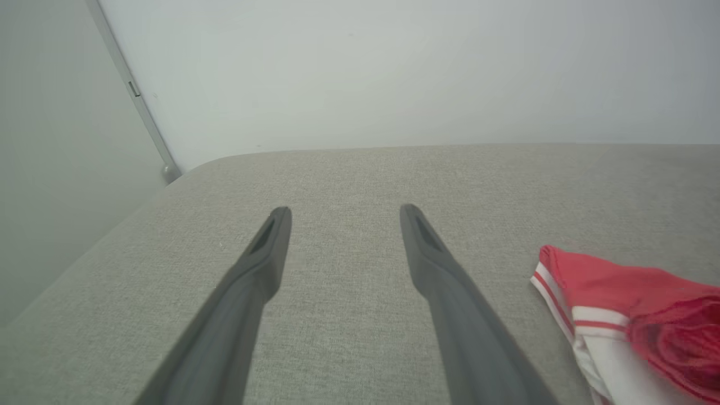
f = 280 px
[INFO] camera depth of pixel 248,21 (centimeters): 57
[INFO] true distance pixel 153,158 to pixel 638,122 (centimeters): 117
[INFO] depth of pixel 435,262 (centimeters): 7
